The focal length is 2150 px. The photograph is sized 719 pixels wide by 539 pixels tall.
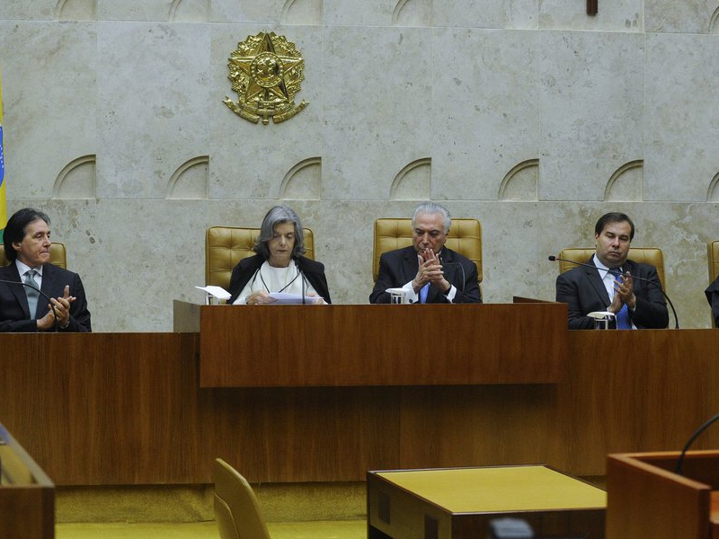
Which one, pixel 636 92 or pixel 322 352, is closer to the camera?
pixel 322 352

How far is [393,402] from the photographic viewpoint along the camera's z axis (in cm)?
832

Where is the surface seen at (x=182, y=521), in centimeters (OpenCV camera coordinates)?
(-68, 96, 821)

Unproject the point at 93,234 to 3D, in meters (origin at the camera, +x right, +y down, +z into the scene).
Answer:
(-1.49, -0.20, 11.99)

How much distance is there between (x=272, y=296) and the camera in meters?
8.44

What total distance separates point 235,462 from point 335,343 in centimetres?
60

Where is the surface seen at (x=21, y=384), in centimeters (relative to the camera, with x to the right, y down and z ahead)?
(-123, 42, 782)

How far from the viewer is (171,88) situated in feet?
39.6

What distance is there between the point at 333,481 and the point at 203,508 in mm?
513

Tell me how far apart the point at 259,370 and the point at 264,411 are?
316 millimetres

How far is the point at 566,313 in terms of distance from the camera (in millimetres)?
8300

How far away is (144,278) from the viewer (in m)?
12.1

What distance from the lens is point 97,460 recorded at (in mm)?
7930

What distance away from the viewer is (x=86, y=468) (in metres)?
7.91

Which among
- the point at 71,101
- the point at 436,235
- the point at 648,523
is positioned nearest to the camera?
the point at 648,523

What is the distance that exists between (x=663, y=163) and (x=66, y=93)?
142 inches

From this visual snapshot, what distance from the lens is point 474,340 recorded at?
816cm

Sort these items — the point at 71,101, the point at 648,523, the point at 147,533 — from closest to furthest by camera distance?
the point at 648,523, the point at 147,533, the point at 71,101

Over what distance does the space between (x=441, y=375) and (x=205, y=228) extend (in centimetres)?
424

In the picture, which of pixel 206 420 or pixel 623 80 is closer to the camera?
pixel 206 420

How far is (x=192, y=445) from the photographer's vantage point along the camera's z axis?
808 centimetres

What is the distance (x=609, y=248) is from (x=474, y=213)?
2.43 m

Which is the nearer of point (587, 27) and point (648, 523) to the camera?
point (648, 523)
